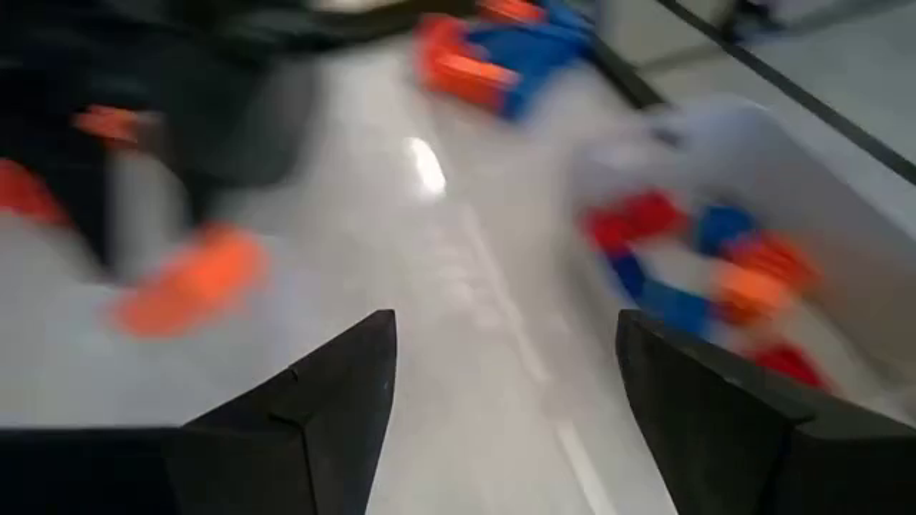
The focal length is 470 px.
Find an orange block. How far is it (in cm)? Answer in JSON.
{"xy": [752, 299], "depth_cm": 26.3}
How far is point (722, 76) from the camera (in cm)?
173.9
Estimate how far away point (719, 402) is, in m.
0.070
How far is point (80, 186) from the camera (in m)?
0.186
